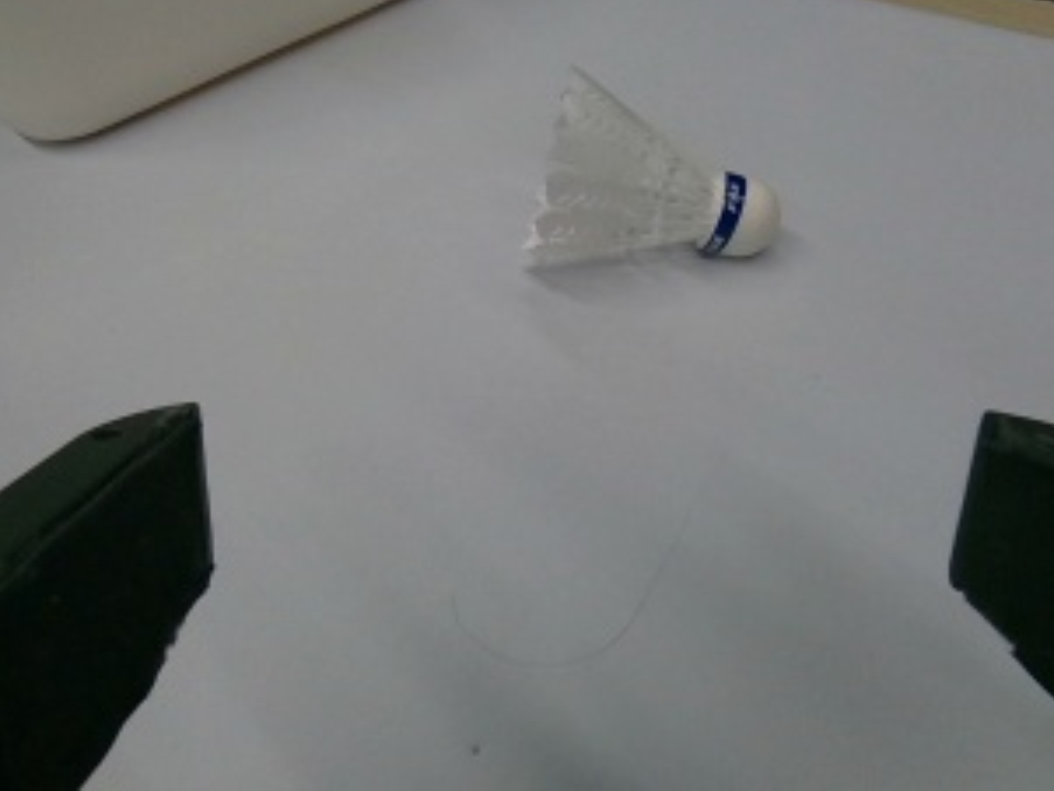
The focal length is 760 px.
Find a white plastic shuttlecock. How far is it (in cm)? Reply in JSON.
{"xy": [632, 197], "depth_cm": 23.5}
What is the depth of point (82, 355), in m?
0.251
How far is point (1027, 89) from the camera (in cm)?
30.7
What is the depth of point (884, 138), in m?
0.291
